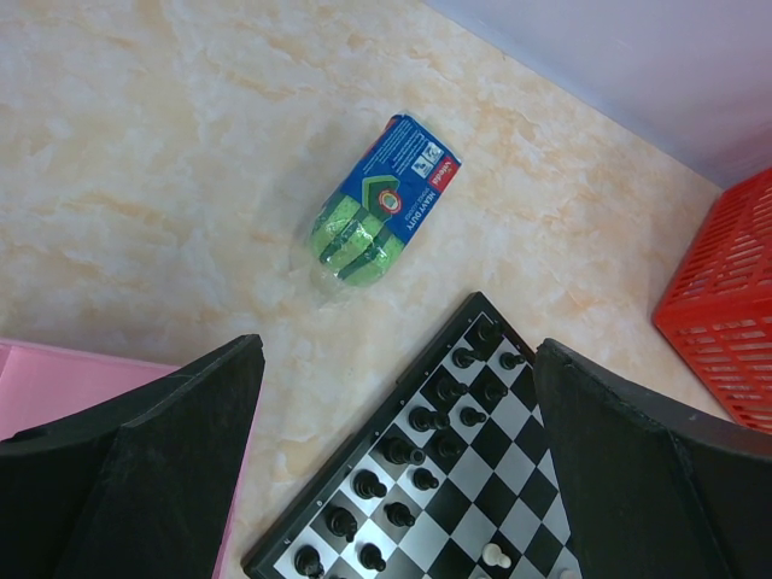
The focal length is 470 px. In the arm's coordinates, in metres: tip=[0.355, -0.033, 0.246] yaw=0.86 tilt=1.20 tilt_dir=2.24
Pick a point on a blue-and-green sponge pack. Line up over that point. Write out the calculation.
Blue-and-green sponge pack: at (375, 199)
Going straight down, the gripper lands at: (268, 394)
Error right in the image ≈ 0.051 m
Error up in the image ≈ 0.131 m
Image right, in the arm's axes = (cos(yaw), sin(yaw)) = (cos(0.86), sin(0.86)) = (0.652, 0.758)
Image up, in the arm's axes = (-sin(yaw), cos(yaw)) = (-0.758, 0.652)
Move = error right · image right + error up · image up = 0.051 · (0.652, 0.758) + 0.131 · (-0.758, 0.652) = (-0.066, 0.124) m
New position = tip + move = (0.355, -0.033) + (-0.066, 0.124) = (0.289, 0.091) m
Length of the move = √((-0.066)² + 0.124²) = 0.140 m
Lined up before moving (within 0.02 m)? 0.140 ≥ 0.02, so no
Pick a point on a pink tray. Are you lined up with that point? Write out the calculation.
Pink tray: at (48, 386)
Going straight down, the gripper lands at: (268, 394)
Error right in the image ≈ -0.136 m
Error up in the image ≈ 0.000 m
Image right, in the arm's axes = (cos(yaw), sin(yaw)) = (cos(0.86), sin(0.86)) = (0.652, 0.758)
Image up, in the arm's axes = (-sin(yaw), cos(yaw)) = (-0.758, 0.652)
Move = error right · image right + error up · image up = -0.136 · (0.652, 0.758) + 0.000 · (-0.758, 0.652) = (-0.089, -0.103) m
New position = tip + move = (0.355, -0.033) + (-0.089, -0.103) = (0.266, -0.136) m
Length of the move = √((-0.089)² + (-0.103)²) = 0.136 m
Lined up (within 0.02 m)? 0.136 ≥ 0.02, so no
